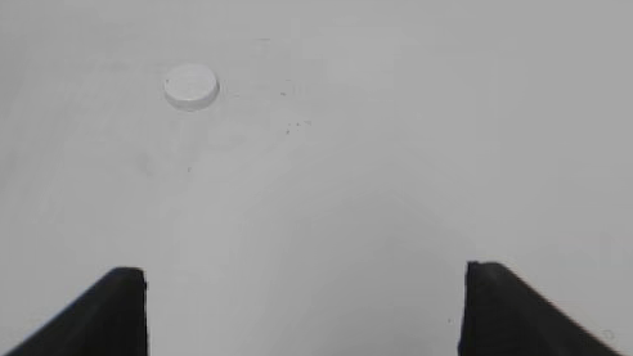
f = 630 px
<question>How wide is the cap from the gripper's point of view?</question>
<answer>approximately 0.042 meters</answer>
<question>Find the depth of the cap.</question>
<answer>approximately 0.472 meters</answer>
